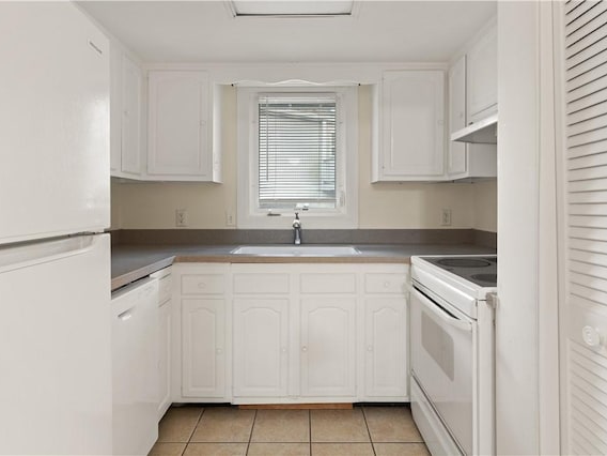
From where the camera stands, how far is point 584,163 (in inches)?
35.9

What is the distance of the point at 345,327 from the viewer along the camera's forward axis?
2.20 m

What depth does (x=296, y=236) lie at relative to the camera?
2.75 m

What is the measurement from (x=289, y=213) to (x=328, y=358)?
1089 millimetres

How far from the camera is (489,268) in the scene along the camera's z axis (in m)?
1.77

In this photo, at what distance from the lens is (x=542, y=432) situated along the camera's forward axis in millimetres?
1030

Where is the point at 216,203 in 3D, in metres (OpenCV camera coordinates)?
(-0.62, -0.17, 2.83)

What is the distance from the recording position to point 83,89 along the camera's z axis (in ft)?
2.95

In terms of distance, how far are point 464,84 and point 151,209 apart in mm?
2196

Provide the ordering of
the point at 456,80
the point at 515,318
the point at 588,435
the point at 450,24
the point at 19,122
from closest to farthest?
the point at 19,122
the point at 588,435
the point at 515,318
the point at 450,24
the point at 456,80

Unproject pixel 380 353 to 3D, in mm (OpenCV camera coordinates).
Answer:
(427, 693, 2203)

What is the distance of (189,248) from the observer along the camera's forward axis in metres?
2.51

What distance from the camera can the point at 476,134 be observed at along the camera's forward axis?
5.80 ft

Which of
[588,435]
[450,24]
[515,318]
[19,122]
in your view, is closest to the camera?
[19,122]

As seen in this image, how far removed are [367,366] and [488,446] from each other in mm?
903

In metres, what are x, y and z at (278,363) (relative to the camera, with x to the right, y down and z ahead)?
(-0.14, 0.75, 2.20)

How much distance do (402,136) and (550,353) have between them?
178 centimetres

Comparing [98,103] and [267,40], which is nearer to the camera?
[98,103]

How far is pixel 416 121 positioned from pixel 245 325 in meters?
1.64

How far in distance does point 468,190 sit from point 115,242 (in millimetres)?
2489

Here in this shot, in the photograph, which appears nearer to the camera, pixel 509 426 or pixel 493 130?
pixel 509 426

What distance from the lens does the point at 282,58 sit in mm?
2489

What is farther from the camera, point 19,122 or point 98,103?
point 98,103
